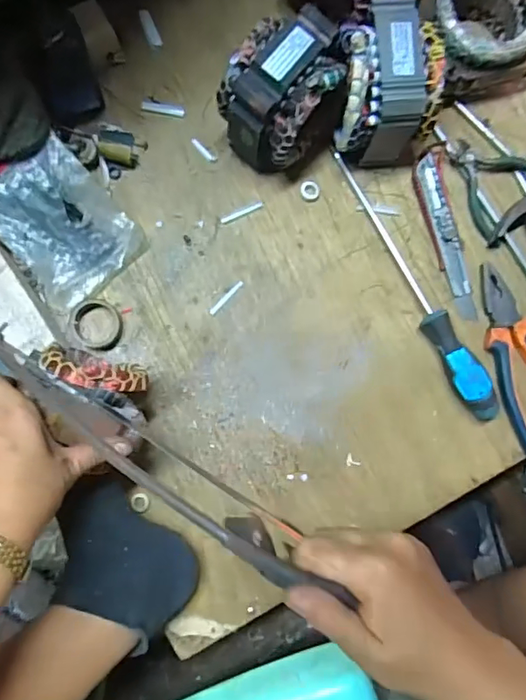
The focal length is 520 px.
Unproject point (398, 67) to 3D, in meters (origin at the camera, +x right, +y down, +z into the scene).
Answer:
(0.110, -0.229, 0.438)

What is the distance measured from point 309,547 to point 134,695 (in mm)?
653

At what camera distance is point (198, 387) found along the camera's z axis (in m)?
0.51

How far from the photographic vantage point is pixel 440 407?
51.6 centimetres

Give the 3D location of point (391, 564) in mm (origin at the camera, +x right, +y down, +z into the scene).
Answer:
(70, 116, 279)

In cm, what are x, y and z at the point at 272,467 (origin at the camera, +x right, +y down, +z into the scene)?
(0.9, 11.5, 50.5)

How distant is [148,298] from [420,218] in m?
0.28

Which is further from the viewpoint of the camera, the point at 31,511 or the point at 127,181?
the point at 127,181

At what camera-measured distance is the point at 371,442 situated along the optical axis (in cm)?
51.5

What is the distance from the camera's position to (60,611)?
37.6 cm

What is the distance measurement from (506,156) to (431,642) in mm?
456

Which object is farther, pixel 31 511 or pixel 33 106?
pixel 33 106

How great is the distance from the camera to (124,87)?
0.53m

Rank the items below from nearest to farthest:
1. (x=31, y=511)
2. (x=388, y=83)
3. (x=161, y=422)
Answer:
1. (x=31, y=511)
2. (x=388, y=83)
3. (x=161, y=422)

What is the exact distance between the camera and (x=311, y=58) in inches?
17.04

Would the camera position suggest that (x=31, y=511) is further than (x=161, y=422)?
No

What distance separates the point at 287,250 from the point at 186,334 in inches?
5.17

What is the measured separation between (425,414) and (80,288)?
0.35 metres

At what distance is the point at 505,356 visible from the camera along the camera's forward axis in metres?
0.51

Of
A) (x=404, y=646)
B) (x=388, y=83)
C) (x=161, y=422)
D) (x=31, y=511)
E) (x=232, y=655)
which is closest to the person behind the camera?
(x=404, y=646)

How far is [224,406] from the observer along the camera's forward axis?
1.669 ft

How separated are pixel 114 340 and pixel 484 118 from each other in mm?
436

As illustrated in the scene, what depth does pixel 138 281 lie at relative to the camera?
0.51 meters
